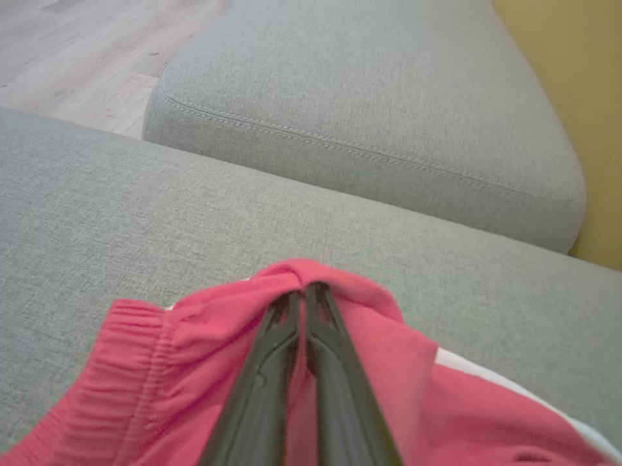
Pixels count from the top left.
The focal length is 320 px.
need distance the surface at (532, 236) to the surface at (450, 371)
(in inches) Leave out the unit.
12.4

What distance is the surface at (406, 31) from the camera at (inches)? Leave out the unit.
19.5

How much distance lies between the surface at (30, 366) and the surface at (82, 435), point to point (inches)? Leave out the unit.
2.0

How far does the camera sit from the surface at (30, 366) (inches)? Leave out the unit.
4.7

Can you measure the surface at (478, 26) to the surface at (406, 31) (inches)? Leave out the unit.
8.5

please estimate depth for the surface at (532, 236)
(in inches) Leave out the unit.
14.4

